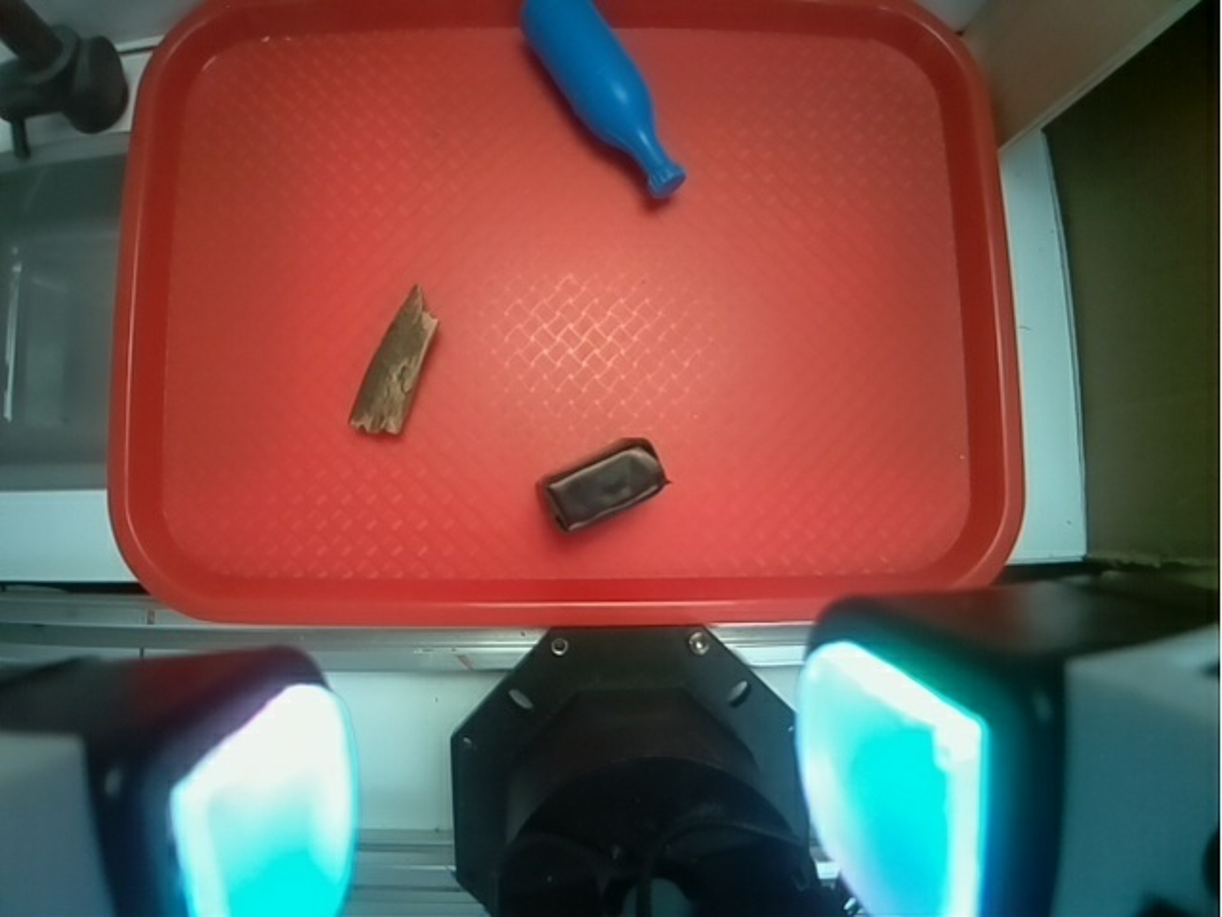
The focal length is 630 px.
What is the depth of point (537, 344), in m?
0.28
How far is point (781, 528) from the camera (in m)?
0.28
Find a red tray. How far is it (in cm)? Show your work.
Location: (571, 593)
Endpoints: (117, 313), (1011, 313)
Size in the image = 1011 - 117 = 894 px
Physical size: about 40.3 cm
Distance from the camera = focal length * physical size / size in the image = 630 * 40.3 / 894 = 28.4 cm
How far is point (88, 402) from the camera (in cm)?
27.8
